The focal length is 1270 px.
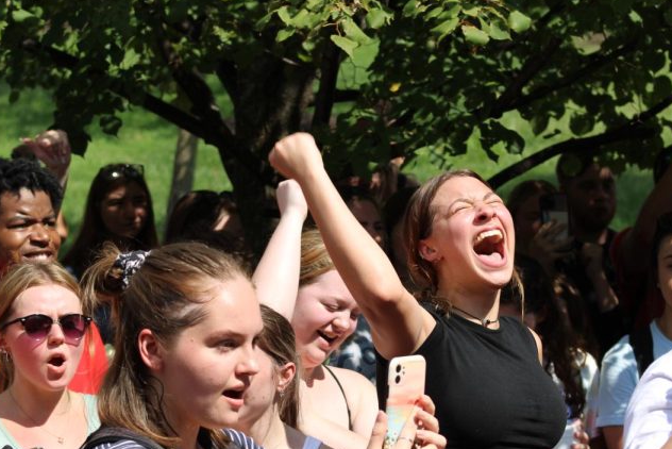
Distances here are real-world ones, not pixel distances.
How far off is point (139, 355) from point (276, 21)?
348cm

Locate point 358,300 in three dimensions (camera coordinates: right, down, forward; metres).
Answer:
(0.06, 0.19, 3.10)

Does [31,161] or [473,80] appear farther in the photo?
[473,80]

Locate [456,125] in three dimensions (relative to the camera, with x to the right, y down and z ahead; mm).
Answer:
(544, -448, 5756)

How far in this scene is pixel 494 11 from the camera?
16.3 ft

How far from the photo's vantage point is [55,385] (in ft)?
12.7

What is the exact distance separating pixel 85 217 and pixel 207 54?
1.02 metres

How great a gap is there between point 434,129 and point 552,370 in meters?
1.23

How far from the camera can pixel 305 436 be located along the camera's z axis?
3702 millimetres

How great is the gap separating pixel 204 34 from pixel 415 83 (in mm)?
1043

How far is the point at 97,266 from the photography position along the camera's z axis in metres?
3.77

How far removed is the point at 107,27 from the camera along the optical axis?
5732mm

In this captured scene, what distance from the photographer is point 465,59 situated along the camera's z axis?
20.3 feet

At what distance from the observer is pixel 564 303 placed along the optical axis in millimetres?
5675

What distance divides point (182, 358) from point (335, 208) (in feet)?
2.29

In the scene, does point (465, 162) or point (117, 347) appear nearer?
point (117, 347)

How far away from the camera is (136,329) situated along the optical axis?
2.54m

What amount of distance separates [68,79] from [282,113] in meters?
1.08

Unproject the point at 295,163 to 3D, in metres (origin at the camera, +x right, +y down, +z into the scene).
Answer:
(-0.10, -0.15, 3.10)

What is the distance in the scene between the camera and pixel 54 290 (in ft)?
12.9

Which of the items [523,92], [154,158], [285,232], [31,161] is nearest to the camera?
[285,232]

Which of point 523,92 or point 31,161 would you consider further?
point 523,92

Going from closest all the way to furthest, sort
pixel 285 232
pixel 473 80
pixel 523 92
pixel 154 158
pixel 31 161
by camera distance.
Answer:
pixel 285 232, pixel 31 161, pixel 473 80, pixel 523 92, pixel 154 158
